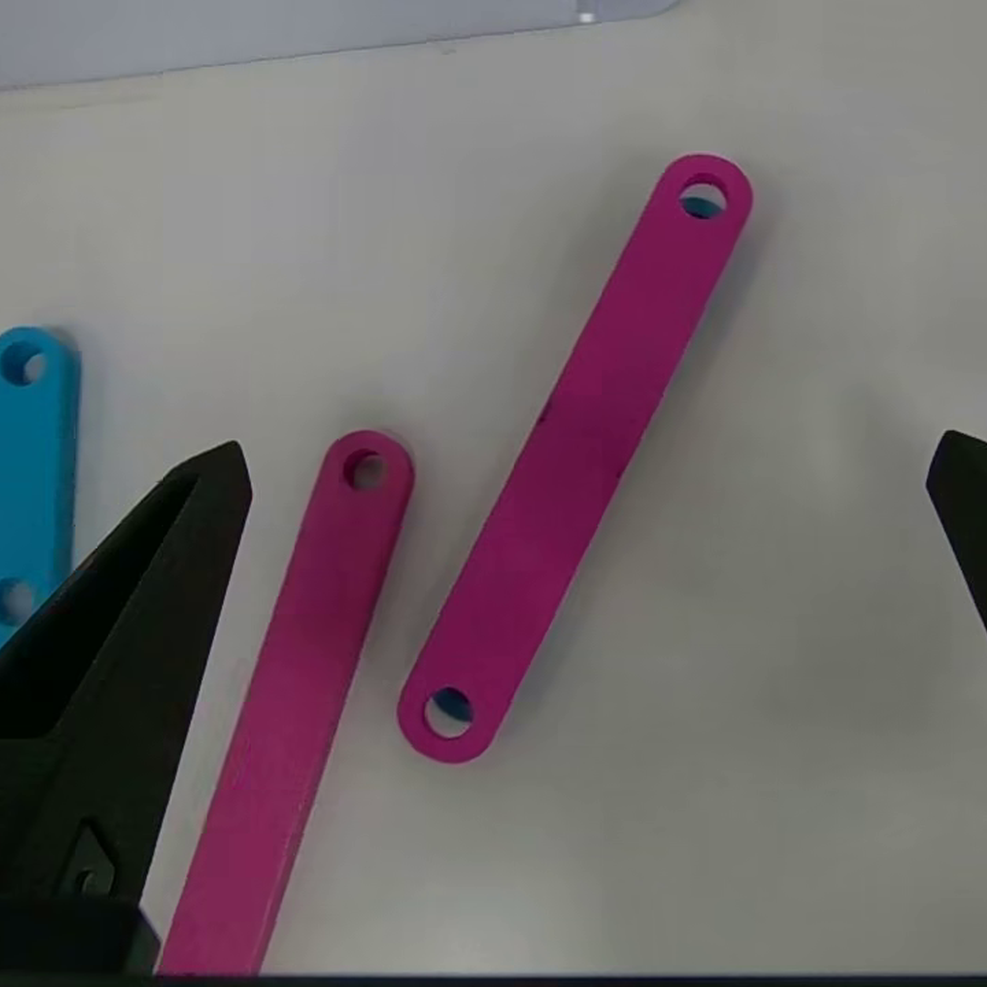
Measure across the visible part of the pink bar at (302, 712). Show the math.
Physical size: about 1.9 cm
Opposite edges: (246, 695), (338, 724)
Size in the image = sqrt((338 - 246)^2 + (724 - 695)^2) = 96 px
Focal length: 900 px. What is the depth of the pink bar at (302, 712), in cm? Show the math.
Distance from the camera = focal length * physical size / size in the image = 900 * 1.9 / 96 = 17.8 cm
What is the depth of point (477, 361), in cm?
18.9
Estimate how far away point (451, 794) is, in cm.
17.6
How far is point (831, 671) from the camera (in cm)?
17.3
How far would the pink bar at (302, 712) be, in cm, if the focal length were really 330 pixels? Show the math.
Distance from the camera = focal length * physical size / size in the image = 330 * 1.9 / 96 = 6.5 cm
